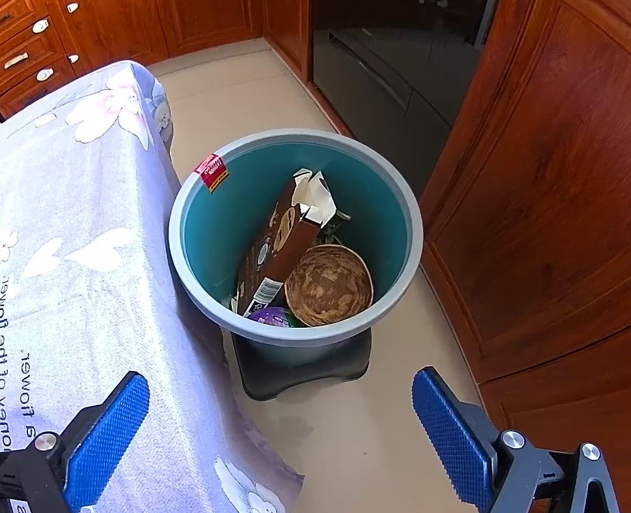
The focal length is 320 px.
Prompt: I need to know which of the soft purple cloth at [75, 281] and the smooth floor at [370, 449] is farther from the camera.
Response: the smooth floor

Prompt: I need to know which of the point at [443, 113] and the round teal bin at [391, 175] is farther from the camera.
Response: the point at [443, 113]

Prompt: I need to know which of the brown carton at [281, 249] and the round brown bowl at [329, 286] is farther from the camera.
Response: the round brown bowl

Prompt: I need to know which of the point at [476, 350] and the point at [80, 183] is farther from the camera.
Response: the point at [476, 350]

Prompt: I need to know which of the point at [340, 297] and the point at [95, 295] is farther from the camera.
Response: the point at [340, 297]

